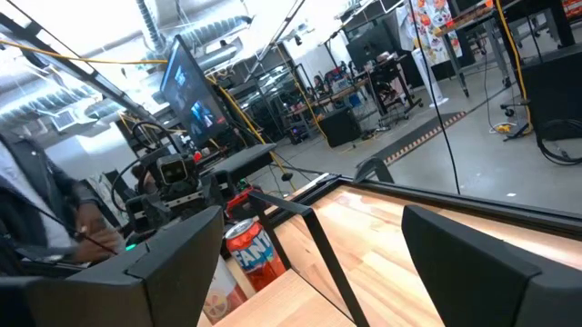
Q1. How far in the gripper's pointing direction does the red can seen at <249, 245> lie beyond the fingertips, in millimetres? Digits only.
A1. 288

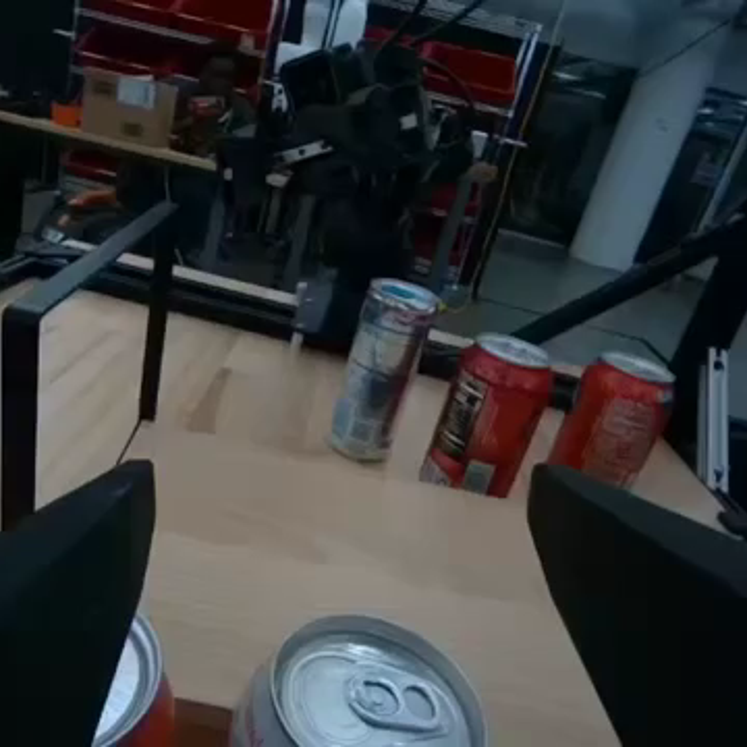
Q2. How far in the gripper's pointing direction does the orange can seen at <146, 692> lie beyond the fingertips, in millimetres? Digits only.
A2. 23

